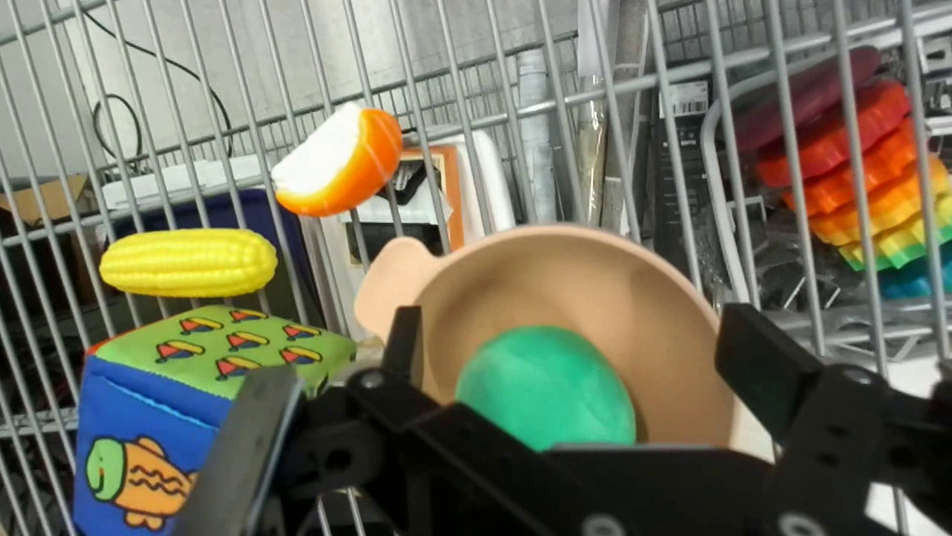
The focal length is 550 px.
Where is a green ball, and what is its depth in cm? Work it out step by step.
Pixel: (540, 384)
Edges: (455, 393), (622, 382)
Span in pixels = sqrt((622 - 455)^2 + (393 - 382)^2) = 167 px
True span: about 5.7 cm
Depth = focal length * true span / span in pixels = 550 * 5.7 / 167 = 18.8 cm
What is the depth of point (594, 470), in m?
0.088
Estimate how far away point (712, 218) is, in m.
0.641
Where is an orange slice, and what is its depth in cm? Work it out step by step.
Pixel: (338, 168)
Edges: (291, 211), (393, 118)
Span in pixels = sqrt((393 - 291)^2 + (211 - 118)^2) = 138 px
True span: about 5.6 cm
Depth = focal length * true span / span in pixels = 550 * 5.6 / 138 = 22.3 cm
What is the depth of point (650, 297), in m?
0.183
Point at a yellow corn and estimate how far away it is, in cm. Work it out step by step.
Pixel: (187, 263)
Edges: (188, 229), (188, 297)
Span in pixels = 297 - 229 = 68 px
True span: about 3.1 cm
Depth = focal length * true span / span in pixels = 550 * 3.1 / 68 = 25.1 cm
